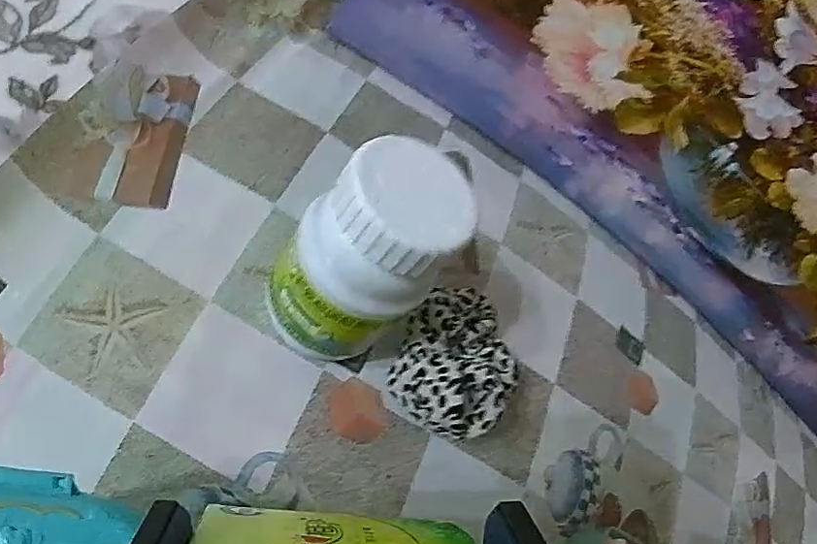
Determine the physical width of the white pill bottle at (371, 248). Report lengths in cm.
5.6 cm
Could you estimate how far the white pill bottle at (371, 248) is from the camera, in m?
0.199 m
